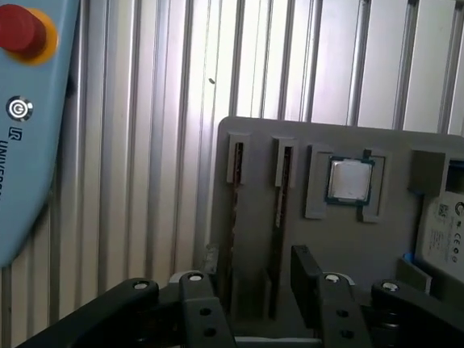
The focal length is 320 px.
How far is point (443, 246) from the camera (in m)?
0.232
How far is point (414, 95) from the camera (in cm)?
26.2
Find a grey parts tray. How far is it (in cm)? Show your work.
Location: (273, 203)
Opposite edges: (212, 221), (415, 238)
Span in the image = sqrt((415 - 212)^2 + (238 - 221)^2) = 204 px
Real span ≈ 17.1 cm
Depth = focal length * real span / span in the image = 320 * 17.1 / 204 = 26.8 cm
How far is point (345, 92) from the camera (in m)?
0.259
